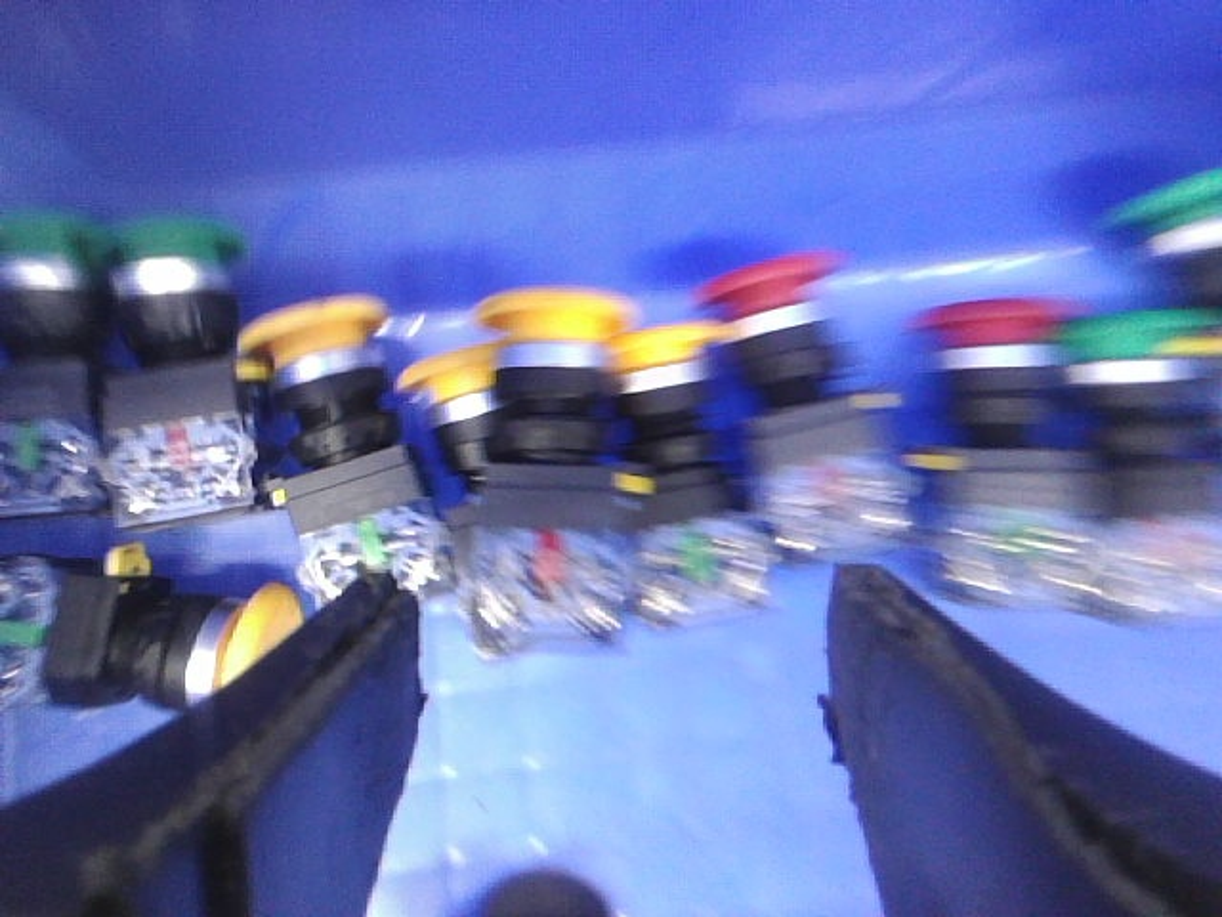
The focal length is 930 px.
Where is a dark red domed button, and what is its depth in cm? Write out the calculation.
Position in the image: (770, 285)
Edges: (765, 262), (778, 306)
Size in the image = sqrt((778 - 765)^2 + (306 - 262)^2) = 46 px
Real size: about 1.2 cm
Depth = focal length * real size / size in the image = 930 * 1.2 / 46 = 24.3 cm
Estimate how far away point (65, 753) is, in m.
0.242
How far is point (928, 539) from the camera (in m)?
0.244
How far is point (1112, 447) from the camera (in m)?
0.236
